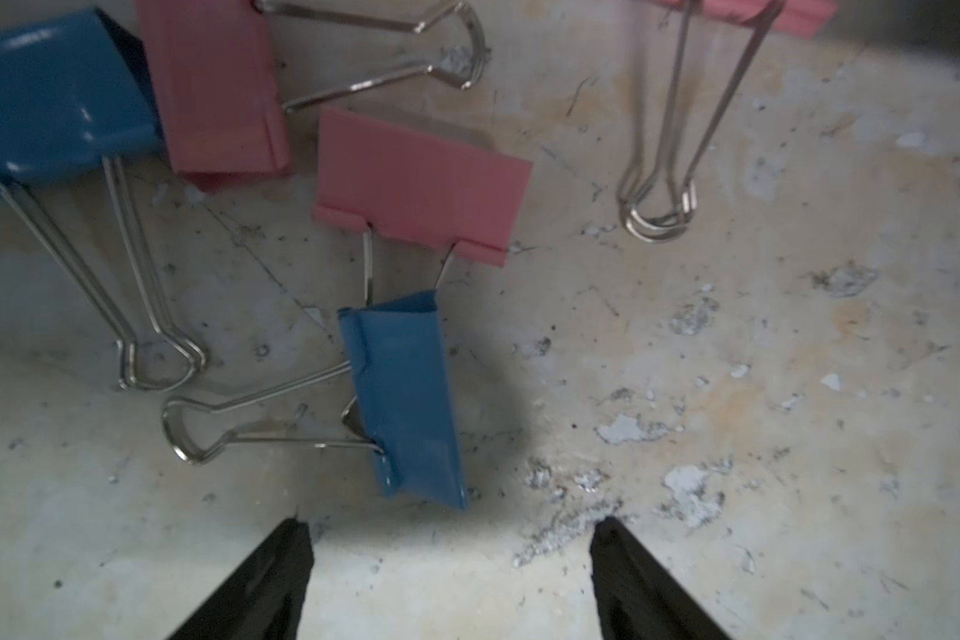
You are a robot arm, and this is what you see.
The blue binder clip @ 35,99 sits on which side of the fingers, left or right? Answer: left
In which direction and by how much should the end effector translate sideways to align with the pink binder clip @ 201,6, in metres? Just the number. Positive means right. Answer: -0.057
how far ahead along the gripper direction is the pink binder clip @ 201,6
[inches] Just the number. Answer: 1.7
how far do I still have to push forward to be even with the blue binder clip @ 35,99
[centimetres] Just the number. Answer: 3.3
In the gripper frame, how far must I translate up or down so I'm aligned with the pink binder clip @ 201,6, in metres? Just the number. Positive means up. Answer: 0.106
